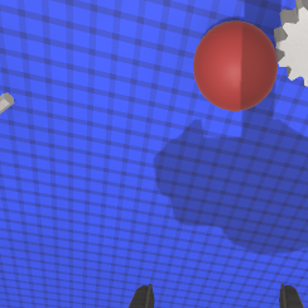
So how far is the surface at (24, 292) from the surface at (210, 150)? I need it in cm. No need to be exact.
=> Best guess: 24 centimeters.
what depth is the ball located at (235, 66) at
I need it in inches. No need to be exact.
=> The depth is 8 inches.
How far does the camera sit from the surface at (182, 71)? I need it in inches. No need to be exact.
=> It's 10 inches away.
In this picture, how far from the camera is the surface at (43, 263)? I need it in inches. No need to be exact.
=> Approximately 15 inches.
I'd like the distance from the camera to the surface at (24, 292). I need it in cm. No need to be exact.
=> That's 42 centimeters.
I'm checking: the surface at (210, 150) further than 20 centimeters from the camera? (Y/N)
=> Y
